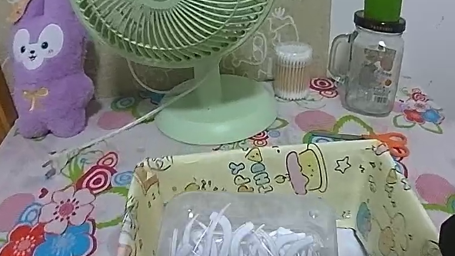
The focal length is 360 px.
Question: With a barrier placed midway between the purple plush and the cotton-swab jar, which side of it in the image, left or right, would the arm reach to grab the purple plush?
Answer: left

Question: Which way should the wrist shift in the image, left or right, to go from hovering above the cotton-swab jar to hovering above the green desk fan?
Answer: left

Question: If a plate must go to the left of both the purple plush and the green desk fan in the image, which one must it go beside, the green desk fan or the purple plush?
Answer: the purple plush

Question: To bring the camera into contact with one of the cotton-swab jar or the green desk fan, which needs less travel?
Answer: the green desk fan

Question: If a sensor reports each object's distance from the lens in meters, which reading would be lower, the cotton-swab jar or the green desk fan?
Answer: the green desk fan

